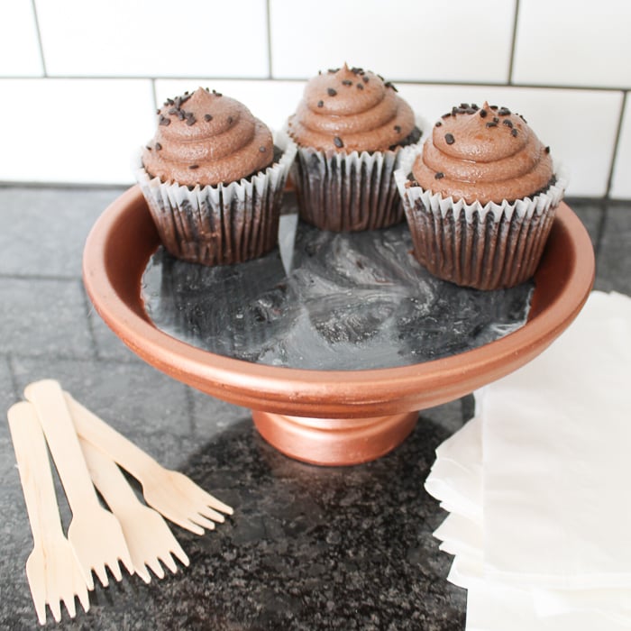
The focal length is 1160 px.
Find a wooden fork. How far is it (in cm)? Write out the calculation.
Position in the image: (45, 522)
Edges: (22, 401), (59, 619)
Span in the image = sqrt((59 - 22)**2 + (619 - 401)**2) = 221 px
True span ~ 8.6 cm
Distance from the camera = focal length * true span / span in the image = 1160 * 8.6 / 221 = 45.1 cm
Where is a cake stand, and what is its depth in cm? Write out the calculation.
Position in the image: (324, 396)
Edges: (101, 316), (530, 360)
Span in the image = sqrt((530 - 101)**2 + (360 - 316)**2) = 431 px
True span ~ 16.1 cm
Distance from the camera = focal length * true span / span in the image = 1160 * 16.1 / 431 = 43.3 cm
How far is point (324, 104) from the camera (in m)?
0.514
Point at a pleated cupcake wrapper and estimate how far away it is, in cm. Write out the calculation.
Position in the image: (480, 233)
Edges: (409, 228), (546, 239)
Span in the image = sqrt((546 - 409)**2 + (239 - 228)**2) = 137 px
True span ~ 5.8 cm
Distance from the camera = focal length * true span / span in the image = 1160 * 5.8 / 137 = 49.1 cm
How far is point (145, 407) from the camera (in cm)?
51.6
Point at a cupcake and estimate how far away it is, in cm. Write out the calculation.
Position in the image: (480, 198)
Edges: (478, 288), (485, 103)
Span in the image = sqrt((485 - 478)**2 + (288 - 103)**2) = 185 px
True span ~ 7.7 cm
Distance from the camera = focal length * true span / span in the image = 1160 * 7.7 / 185 = 48.3 cm
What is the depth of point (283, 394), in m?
0.404
